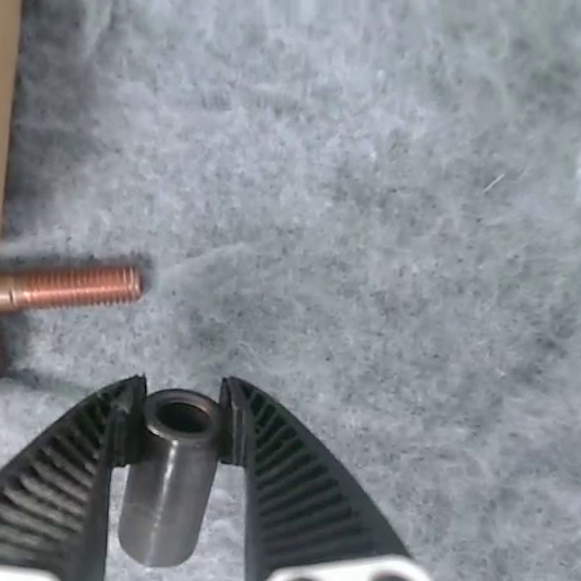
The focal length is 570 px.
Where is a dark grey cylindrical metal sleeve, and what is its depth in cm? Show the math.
Position in the image: (169, 485)
Endpoints: (150, 566), (191, 392)
Size in the image = √((191 - 150)² + (566 - 392)²) = 179 px
True size ≈ 4.0 cm
Depth = focal length · true size / size in the image = 570 · 4.0 / 179 = 12.7 cm
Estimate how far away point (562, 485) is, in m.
0.14
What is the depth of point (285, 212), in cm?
14.0
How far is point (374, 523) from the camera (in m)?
0.09
